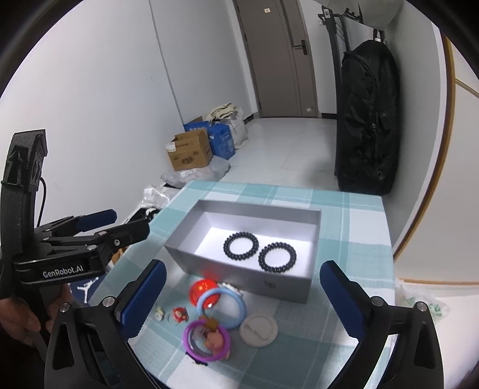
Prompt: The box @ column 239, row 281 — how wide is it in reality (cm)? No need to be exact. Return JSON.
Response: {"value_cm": 11}

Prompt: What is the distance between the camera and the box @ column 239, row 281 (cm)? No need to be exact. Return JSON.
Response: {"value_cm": 20}

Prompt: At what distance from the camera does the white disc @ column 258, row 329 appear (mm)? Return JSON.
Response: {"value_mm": 171}

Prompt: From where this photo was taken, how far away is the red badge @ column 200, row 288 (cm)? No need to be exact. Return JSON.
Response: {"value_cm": 22}

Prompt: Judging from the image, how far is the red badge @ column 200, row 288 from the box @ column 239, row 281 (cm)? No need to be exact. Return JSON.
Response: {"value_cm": 6}

